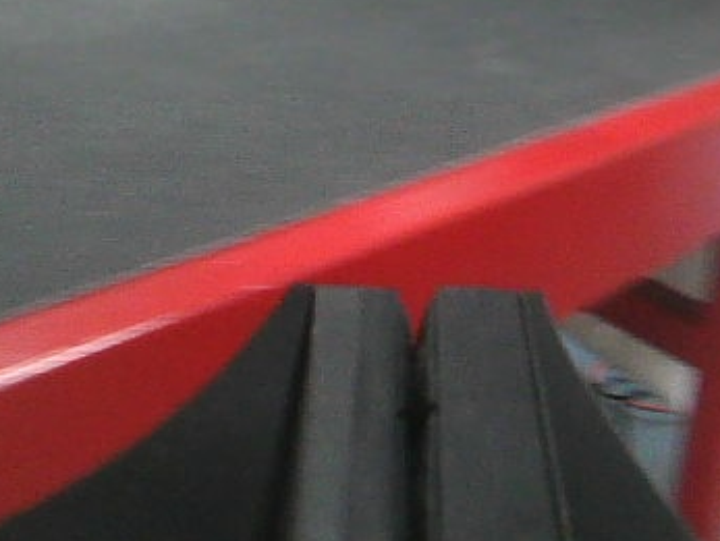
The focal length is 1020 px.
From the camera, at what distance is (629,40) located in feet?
2.424

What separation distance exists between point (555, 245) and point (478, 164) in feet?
0.195

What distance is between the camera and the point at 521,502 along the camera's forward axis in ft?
0.271

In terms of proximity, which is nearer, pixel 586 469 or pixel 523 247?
pixel 586 469

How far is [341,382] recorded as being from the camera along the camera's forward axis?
0.099 meters

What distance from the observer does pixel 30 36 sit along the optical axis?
0.653m

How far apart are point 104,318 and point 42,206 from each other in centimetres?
9.9

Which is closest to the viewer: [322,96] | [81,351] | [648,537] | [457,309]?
[648,537]

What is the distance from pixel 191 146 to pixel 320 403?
1.409 feet

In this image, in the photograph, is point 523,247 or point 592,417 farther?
point 523,247

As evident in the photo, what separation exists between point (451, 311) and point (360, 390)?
0.054 ft

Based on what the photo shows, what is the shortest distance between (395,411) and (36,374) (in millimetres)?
260

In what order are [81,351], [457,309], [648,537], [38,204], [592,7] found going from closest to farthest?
[648,537]
[457,309]
[81,351]
[38,204]
[592,7]

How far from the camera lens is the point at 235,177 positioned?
0.480m

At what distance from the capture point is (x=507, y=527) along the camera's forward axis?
8.0 cm

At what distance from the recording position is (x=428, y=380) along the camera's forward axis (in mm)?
99

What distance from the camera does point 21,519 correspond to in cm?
7.7

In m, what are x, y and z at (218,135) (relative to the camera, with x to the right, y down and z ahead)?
(-0.070, -0.067, 0.525)

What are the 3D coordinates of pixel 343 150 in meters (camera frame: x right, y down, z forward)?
(-0.008, -0.059, 0.517)

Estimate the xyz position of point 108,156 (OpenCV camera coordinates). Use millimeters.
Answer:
(-116, -53, 491)

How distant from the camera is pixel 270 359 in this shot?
105 mm

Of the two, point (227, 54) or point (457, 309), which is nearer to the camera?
point (457, 309)

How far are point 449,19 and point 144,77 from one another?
0.261 meters
